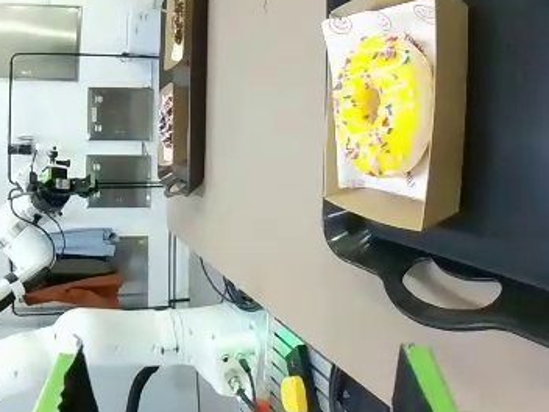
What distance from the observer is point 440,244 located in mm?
345

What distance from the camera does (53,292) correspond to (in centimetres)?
364.5

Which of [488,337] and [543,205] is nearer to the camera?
[543,205]

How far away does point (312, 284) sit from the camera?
0.525 metres

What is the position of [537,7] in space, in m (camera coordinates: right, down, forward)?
(0.137, -0.102, 0.260)

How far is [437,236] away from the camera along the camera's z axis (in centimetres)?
34.9

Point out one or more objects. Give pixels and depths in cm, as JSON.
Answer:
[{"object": "yellow sprinkled donut", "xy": [384, 102], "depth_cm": 34.3}]

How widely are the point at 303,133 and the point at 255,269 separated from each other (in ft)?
0.665

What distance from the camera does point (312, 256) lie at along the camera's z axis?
20.62 inches

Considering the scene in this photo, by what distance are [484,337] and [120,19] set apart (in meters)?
4.045

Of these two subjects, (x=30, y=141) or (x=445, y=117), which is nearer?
(x=445, y=117)

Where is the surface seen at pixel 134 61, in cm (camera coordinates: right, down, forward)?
(-101.4, -106.0, 396.8)

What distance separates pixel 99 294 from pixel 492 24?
12.694ft

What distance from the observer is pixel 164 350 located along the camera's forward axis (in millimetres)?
1009

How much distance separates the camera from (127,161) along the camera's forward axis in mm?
4014

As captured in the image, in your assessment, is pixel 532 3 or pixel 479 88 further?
pixel 479 88

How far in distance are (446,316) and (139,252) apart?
3.996 metres

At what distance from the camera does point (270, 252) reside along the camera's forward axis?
62.5 centimetres
